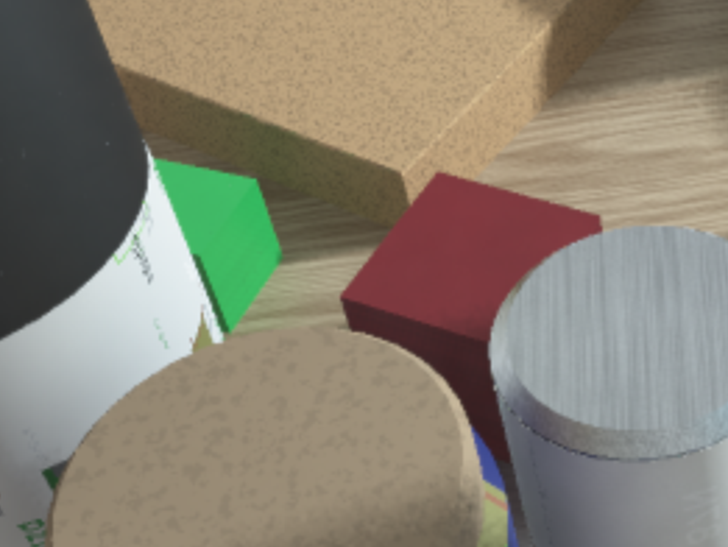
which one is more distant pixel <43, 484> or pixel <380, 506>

pixel <43, 484>

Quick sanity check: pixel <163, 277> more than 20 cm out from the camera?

Yep

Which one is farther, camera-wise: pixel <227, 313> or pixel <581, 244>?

pixel <227, 313>

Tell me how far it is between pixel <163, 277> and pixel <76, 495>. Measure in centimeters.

5.9

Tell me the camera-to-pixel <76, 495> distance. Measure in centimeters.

31.8

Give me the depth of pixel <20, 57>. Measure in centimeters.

30.7

